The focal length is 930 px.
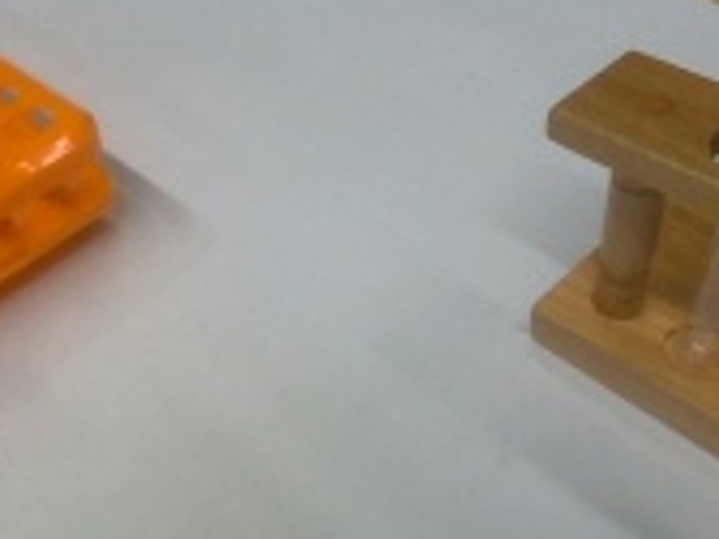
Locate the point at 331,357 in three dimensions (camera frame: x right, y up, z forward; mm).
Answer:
(-9, -27, 285)

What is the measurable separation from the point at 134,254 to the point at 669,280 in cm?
17.7

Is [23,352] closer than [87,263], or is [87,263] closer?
[23,352]

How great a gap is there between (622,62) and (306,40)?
0.689ft

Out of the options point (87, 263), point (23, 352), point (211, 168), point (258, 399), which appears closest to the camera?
point (258, 399)

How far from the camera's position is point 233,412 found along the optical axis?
274 millimetres

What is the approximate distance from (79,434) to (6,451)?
0.070ft

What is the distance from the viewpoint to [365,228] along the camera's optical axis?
1.063 feet

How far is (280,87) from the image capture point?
15.34 inches

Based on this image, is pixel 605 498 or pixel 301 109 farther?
pixel 301 109

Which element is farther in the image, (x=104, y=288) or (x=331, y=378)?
(x=104, y=288)

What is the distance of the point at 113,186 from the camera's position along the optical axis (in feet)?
1.16

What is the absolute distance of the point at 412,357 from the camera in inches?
11.12

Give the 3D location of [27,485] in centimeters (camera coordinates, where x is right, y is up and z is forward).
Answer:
(-9.3, -6.1, 26.1)

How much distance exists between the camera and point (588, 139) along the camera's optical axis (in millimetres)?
218

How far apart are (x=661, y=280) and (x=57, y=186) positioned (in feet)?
0.62

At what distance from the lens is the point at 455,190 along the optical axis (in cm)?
33.5

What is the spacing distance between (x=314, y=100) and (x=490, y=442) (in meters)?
0.18

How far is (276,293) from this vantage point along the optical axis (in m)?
0.31

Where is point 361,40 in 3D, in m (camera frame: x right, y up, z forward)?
(0.001, 0.102, 0.411)

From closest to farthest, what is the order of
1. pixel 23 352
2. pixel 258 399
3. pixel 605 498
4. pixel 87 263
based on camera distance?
pixel 605 498
pixel 258 399
pixel 23 352
pixel 87 263

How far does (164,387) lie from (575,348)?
0.400 ft

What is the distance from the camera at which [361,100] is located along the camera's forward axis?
0.38 m
